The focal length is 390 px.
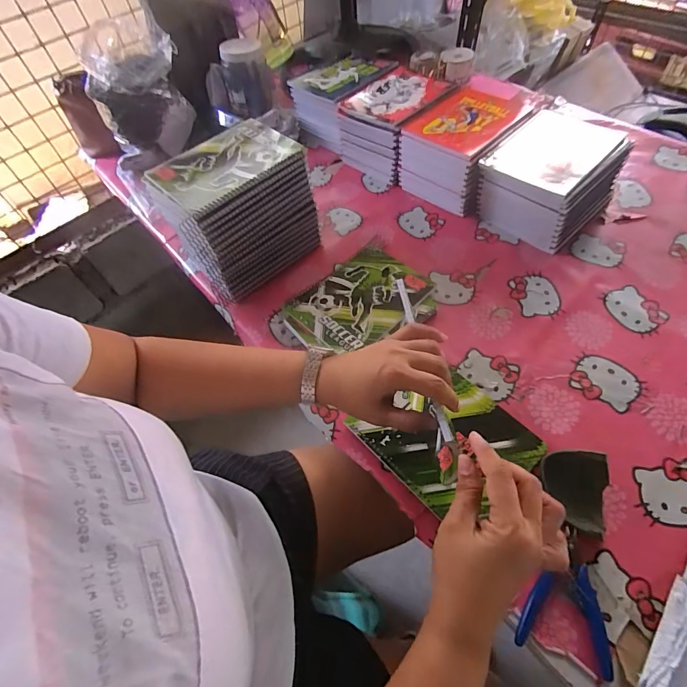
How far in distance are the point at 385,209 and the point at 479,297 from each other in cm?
26.8

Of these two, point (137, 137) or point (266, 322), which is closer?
point (266, 322)

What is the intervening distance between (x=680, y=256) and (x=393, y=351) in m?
0.576

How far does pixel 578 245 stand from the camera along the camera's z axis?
2.154 ft

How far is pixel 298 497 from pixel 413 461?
150 mm

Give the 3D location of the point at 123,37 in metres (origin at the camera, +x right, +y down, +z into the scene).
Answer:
(-0.466, -0.649, 0.823)

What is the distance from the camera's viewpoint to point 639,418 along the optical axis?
0.492 metres

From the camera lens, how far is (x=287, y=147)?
0.575 metres

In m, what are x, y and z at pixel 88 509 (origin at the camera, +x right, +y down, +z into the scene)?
(-0.147, 0.096, 0.224)

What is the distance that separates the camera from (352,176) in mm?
834

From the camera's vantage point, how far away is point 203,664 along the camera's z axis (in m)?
0.214

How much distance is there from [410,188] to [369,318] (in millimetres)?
327

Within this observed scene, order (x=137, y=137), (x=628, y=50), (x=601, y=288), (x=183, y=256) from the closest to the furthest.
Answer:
(x=601, y=288) → (x=183, y=256) → (x=137, y=137) → (x=628, y=50)

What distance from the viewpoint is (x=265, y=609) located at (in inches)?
13.86

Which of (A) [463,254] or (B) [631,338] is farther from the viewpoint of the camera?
(A) [463,254]

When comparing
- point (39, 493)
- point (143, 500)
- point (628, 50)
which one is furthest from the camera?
point (628, 50)

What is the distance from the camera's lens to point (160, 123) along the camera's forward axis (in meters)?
0.850

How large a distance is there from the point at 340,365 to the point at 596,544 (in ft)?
1.111

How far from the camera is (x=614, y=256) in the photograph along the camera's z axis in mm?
634

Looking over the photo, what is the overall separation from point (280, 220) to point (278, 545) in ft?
1.533

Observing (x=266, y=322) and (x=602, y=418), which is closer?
(x=602, y=418)

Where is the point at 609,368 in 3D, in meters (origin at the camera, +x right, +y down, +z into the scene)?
(0.366, 0.034, 0.534)

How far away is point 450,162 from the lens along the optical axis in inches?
25.73
